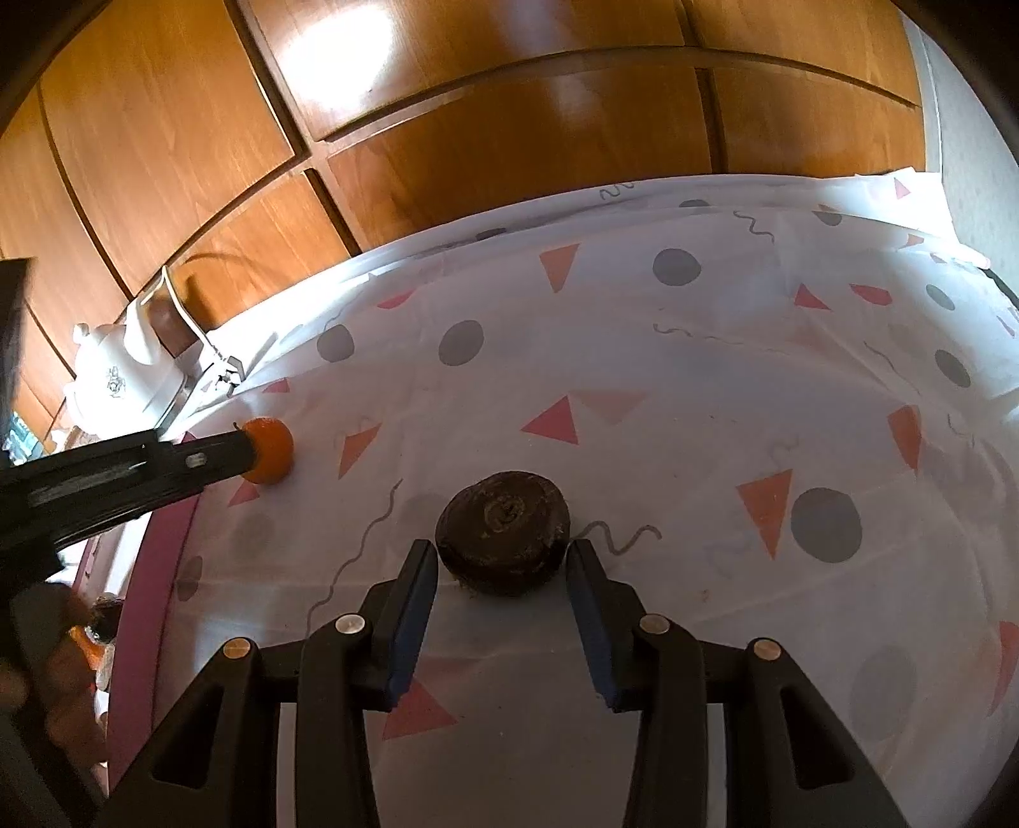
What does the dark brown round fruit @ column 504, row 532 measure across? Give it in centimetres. 4.3 cm
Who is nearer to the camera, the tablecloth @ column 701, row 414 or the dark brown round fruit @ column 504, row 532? the dark brown round fruit
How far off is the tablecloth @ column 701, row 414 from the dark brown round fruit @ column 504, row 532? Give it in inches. 3.8 in
